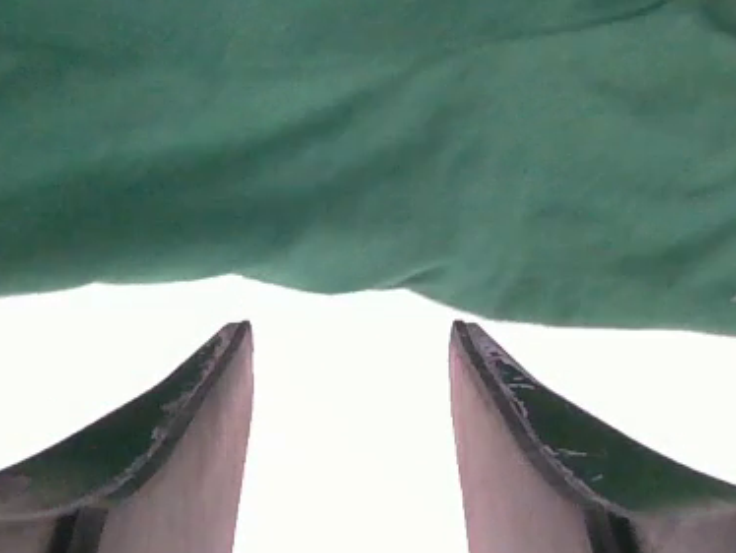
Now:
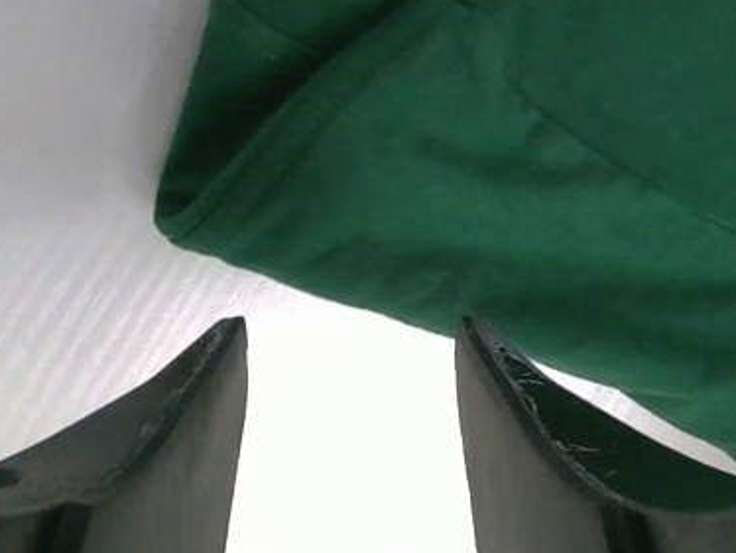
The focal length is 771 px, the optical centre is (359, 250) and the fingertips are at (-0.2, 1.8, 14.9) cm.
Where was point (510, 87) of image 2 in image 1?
out of view
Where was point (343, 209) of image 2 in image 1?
out of view
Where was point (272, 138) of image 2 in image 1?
out of view
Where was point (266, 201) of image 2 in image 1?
out of view
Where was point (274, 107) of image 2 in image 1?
out of view
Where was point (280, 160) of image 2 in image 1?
out of view
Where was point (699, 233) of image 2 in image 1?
[217, 90]
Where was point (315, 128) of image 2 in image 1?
out of view
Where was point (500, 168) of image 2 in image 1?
out of view
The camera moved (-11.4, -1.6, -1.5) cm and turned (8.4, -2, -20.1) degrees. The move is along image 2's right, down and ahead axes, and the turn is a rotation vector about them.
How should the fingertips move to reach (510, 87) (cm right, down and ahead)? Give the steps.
Same point in image 1: out of view, so can't triangulate
Estimated depth ≈ 18.5 cm
Right of the camera = (x - centre x) · depth / focal length = (510 - 359) · 18.5 / 771 = 3.6 cm
Down from the camera = (y - centre y) · depth / focal length = (87 - 250) · 18.5 / 771 = -3.9 cm
Offset = (right, down, depth) - fingertips = (3.6, -3.9, 18.5) - (-0.2, 1.8, 14.9) = (3.8, -5.7, 3.6) cm
Would closing now pinch that exact spot? no
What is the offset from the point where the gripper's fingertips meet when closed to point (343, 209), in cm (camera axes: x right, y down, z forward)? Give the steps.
Same point in image 1: out of view, so can't triangulate
Estimated depth ≈ 18.0 cm
Right of the camera = (x - centre x) · depth / focal length = (343 - 359) · 18.0 / 771 = -0.4 cm
Down from the camera = (y - centre y) · depth / focal length = (209 - 250) · 18.0 / 771 = -1.0 cm
Offset = (right, down, depth) - fingertips = (-0.4, -1.0, 18.0) - (-0.2, 1.8, 14.9) = (-0.2, -2.8, 3.1) cm
Would closing now pinch that exact spot? no
